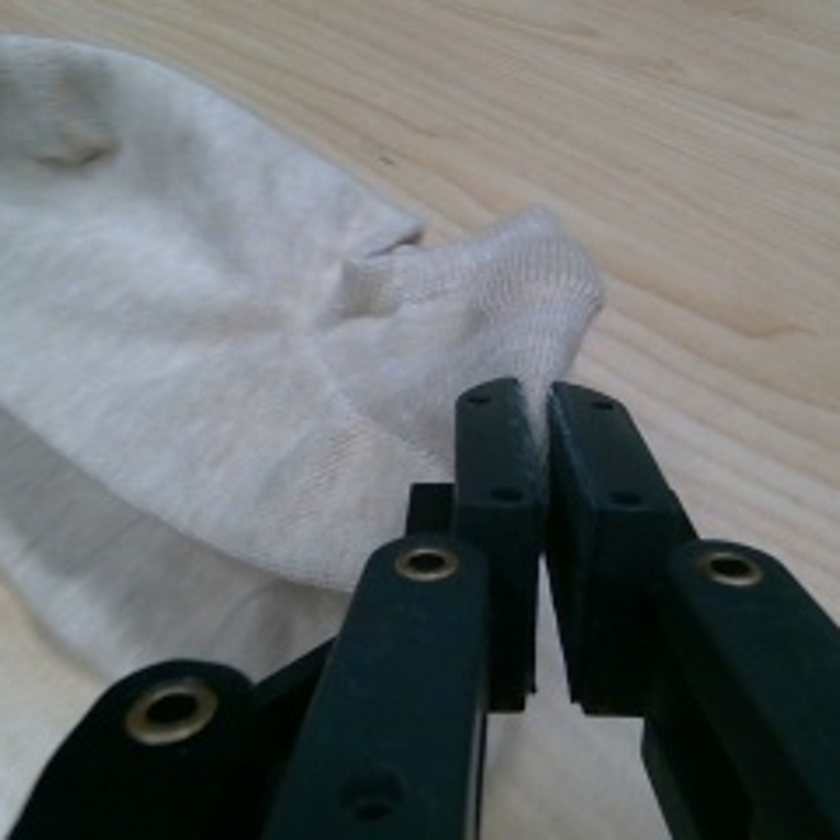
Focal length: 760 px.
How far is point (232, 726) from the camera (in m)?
0.058
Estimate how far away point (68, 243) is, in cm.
15.6
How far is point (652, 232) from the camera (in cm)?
22.9
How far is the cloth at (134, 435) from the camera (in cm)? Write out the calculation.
Real size ~ 11.2 cm
Edges: (56, 639), (255, 119)
Size in pixels = sqrt((255 - 56)**2 + (639 - 119)**2) = 557 px
Distance from the camera = focal length * real size / size in pixels = 760 * 11.2 / 557 = 15.3 cm
